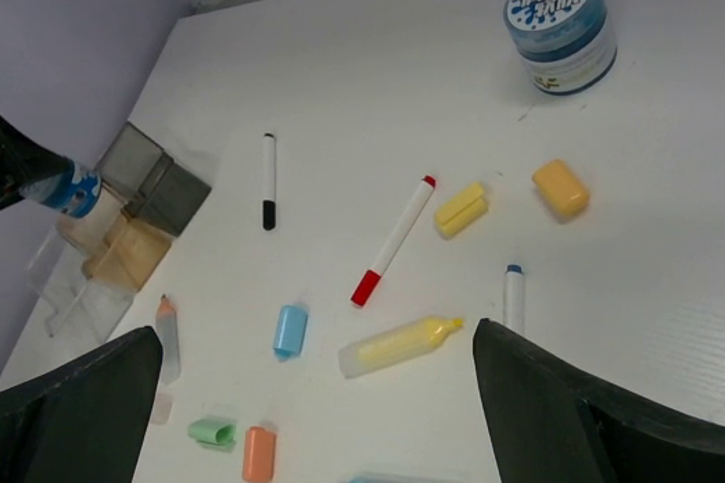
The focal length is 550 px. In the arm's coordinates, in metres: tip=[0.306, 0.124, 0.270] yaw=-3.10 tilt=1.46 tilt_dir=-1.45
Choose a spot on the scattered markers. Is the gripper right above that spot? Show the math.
Scattered markers: at (401, 344)
Going straight down, the gripper lands at: (561, 477)
Error right in the image ~ -0.091 m
Error up in the image ~ 0.103 m
Image right, in the arm's axes = (cos(yaw), sin(yaw)) = (cos(-3.10), sin(-3.10)) = (-0.999, -0.042)
Image up, in the arm's axes = (-sin(yaw), cos(yaw)) = (0.042, -0.999)
Move = error right * image right + error up * image up = -0.091 * (-0.999, -0.042) + 0.103 * (0.042, -0.999) = (0.095, -0.099) m
Target = tip + move = (0.306, 0.124) + (0.095, -0.099) = (0.401, 0.025) m
Distance to move = sqrt(0.095**2 + (-0.099)**2) = 0.137 m
Lined up (within 0.02 m)? 0.137 >= 0.02, so no
